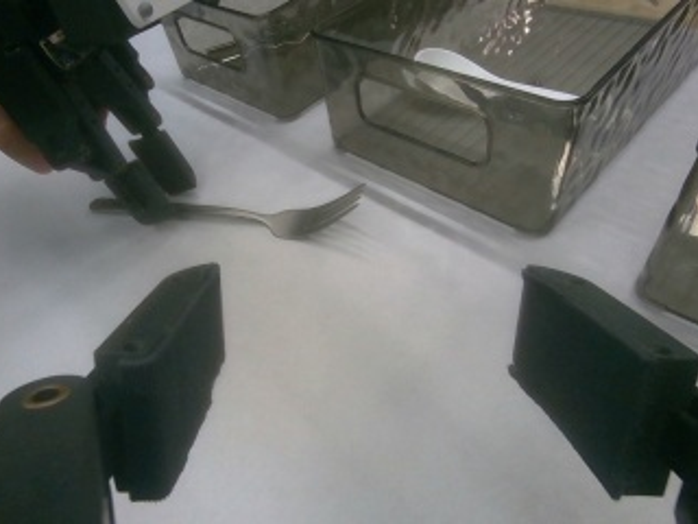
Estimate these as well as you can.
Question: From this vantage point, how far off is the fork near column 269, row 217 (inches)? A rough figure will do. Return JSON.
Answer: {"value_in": 11}

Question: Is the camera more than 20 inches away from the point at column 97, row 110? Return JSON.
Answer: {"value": false}

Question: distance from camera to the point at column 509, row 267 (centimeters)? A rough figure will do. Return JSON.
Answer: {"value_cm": 24}

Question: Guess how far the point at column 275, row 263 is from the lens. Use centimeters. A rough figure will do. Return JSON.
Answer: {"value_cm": 25}

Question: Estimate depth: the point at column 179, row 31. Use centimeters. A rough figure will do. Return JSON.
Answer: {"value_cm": 37}

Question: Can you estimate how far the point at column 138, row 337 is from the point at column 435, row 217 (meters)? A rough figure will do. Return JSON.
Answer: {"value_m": 0.21}

